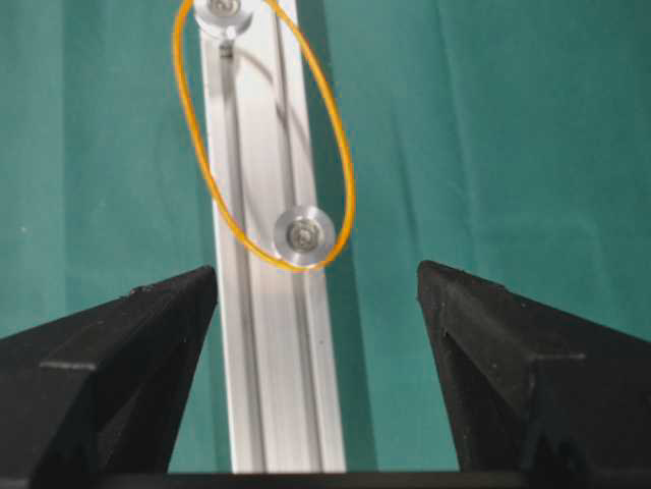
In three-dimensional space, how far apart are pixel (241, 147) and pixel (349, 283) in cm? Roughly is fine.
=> 10
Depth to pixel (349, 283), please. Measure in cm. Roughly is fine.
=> 39
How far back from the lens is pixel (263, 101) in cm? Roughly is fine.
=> 38
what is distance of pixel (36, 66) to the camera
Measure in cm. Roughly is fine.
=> 40
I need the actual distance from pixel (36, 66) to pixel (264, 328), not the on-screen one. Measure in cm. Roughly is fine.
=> 21
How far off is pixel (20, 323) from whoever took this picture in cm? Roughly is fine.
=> 36
